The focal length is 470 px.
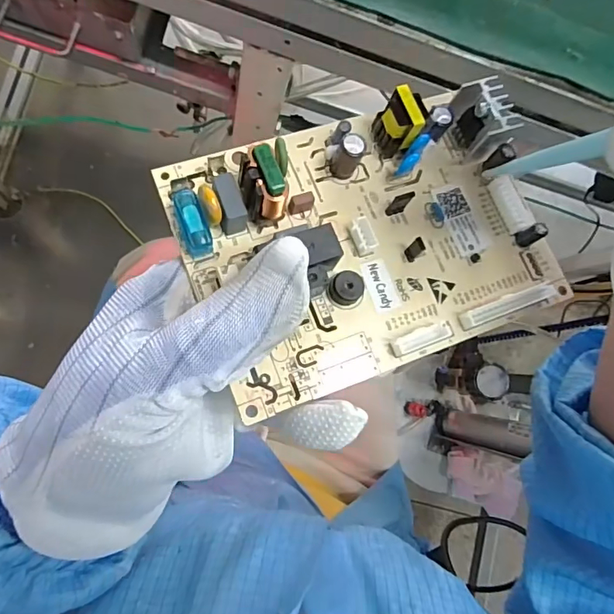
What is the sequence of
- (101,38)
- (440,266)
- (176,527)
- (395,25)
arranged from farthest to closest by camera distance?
(101,38)
(395,25)
(176,527)
(440,266)

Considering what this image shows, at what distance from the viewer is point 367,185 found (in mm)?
191

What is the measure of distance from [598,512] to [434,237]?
0.126 metres

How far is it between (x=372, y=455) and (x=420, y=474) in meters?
0.162

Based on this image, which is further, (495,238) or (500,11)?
(500,11)

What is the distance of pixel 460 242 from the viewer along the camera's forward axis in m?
0.192

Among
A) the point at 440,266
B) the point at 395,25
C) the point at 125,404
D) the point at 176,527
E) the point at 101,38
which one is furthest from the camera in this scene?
the point at 101,38

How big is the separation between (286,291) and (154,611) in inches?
5.89

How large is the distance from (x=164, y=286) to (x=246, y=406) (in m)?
0.051

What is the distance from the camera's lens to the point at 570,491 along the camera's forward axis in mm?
208

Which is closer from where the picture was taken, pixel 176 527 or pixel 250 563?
pixel 250 563

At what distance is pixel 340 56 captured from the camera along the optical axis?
1.118 feet

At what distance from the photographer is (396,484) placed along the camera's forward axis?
484mm

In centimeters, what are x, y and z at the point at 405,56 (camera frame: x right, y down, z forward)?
(6.7, -17.2, 33.4)

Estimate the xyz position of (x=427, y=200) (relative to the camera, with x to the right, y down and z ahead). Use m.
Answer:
(0.048, -0.043, 0.195)

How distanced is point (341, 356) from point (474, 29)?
0.260 meters

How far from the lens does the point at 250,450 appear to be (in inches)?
15.69

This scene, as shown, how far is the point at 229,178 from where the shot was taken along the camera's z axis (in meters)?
0.166

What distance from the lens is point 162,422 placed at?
0.145m

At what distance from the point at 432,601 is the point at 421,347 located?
0.416 feet

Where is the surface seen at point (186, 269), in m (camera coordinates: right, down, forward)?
(-0.043, -0.013, 0.168)

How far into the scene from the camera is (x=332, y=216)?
0.604 feet

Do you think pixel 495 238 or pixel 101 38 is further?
pixel 101 38
